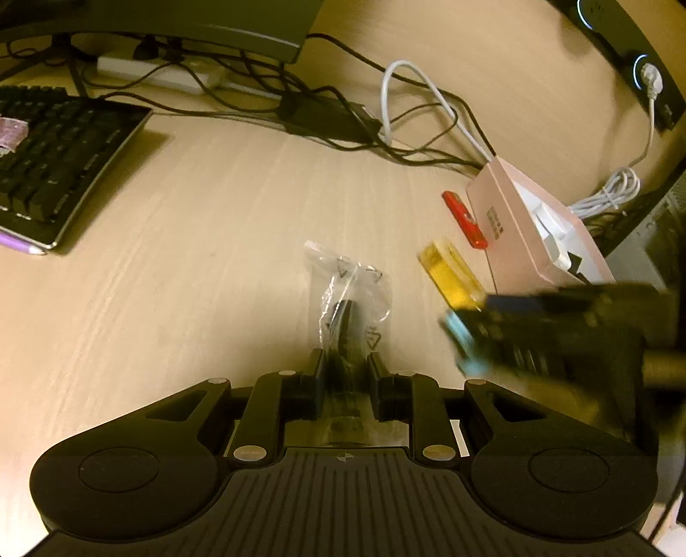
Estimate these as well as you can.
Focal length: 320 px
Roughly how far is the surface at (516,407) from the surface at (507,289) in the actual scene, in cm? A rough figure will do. approx. 23 cm
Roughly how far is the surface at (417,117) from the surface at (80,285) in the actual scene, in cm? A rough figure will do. approx. 42 cm
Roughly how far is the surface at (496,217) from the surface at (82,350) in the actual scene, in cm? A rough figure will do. approx. 38 cm
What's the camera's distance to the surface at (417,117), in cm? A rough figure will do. approx. 39 cm
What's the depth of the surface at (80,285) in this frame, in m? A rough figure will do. approx. 0.14 m
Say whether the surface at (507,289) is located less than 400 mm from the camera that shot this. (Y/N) Y
